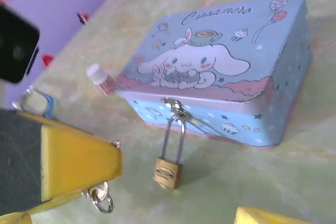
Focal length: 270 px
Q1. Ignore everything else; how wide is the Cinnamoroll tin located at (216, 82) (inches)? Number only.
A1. 7.2

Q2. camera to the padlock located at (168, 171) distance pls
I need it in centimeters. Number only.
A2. 27.2

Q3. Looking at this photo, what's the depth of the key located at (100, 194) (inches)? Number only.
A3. 5.7

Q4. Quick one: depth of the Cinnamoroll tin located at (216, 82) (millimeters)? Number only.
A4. 231

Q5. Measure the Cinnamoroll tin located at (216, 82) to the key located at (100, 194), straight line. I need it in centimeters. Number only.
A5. 14.4

